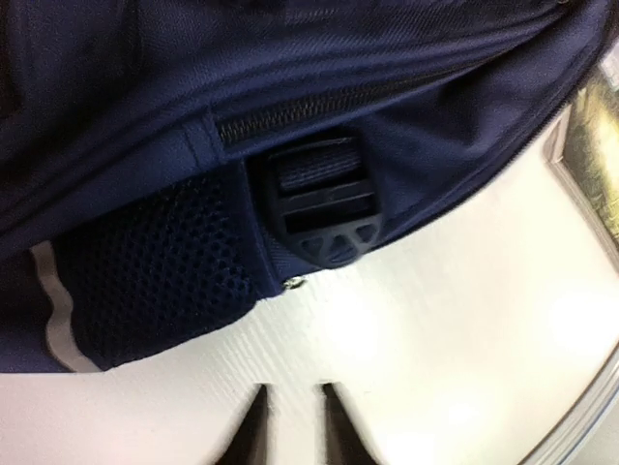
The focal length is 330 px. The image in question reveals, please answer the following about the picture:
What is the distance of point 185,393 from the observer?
0.473 feet

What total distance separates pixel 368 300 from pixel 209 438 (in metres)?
0.12

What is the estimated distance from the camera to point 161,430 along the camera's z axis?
142 mm

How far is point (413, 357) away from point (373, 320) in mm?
39

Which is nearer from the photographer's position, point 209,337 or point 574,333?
point 209,337

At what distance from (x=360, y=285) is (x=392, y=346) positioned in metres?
0.04

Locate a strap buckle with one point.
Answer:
(324, 207)

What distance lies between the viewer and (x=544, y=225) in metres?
0.20

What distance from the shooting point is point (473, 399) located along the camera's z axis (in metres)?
0.19

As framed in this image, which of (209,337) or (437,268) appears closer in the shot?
(209,337)

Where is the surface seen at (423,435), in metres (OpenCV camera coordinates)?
(0.082, 0.141, 0.181)

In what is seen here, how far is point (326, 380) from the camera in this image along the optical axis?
16.2 cm

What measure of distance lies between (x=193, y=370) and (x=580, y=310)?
31.7cm

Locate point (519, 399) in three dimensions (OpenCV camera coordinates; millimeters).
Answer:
(181, 143, 205)

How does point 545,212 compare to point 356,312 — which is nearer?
point 356,312

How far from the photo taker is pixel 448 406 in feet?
0.60

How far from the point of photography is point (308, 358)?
15.8 cm

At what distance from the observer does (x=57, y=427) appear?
0.417 feet
